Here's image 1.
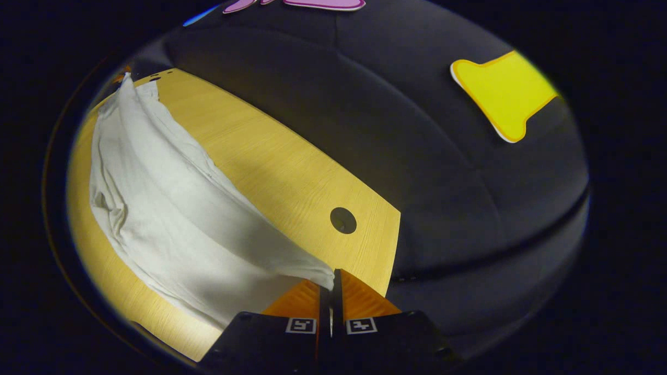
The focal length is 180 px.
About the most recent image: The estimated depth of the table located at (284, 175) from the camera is 315 millimetres.
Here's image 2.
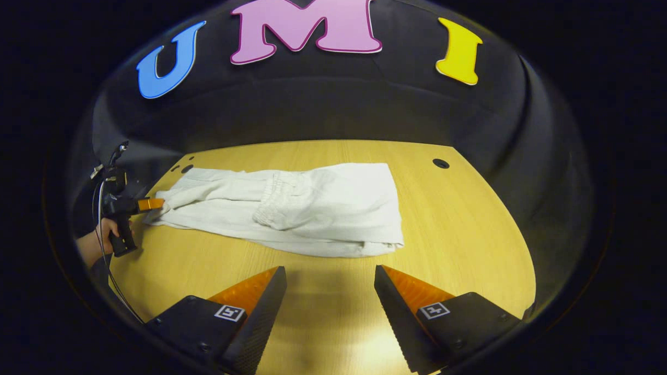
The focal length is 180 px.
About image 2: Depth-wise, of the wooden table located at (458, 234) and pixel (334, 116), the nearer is the wooden table located at (458, 234).
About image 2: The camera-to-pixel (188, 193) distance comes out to 326 millimetres.
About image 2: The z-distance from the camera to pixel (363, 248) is 234 millimetres.
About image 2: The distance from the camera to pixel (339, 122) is 494 millimetres.
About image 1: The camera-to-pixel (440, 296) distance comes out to 338 millimetres.
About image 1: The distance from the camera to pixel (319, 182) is 355 millimetres.
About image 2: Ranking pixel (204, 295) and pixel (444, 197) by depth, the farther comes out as pixel (444, 197).
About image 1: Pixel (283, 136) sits 392 millimetres from the camera.
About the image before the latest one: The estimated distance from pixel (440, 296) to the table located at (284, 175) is 555 millimetres.
